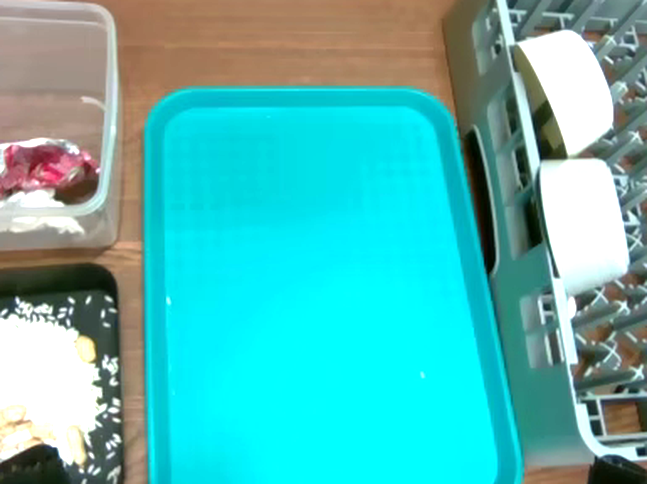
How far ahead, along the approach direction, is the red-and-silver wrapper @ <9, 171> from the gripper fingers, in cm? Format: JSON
{"answer_cm": 34.2}
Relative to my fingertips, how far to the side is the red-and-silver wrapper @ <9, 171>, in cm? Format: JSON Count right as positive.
{"right_cm": -24.6}
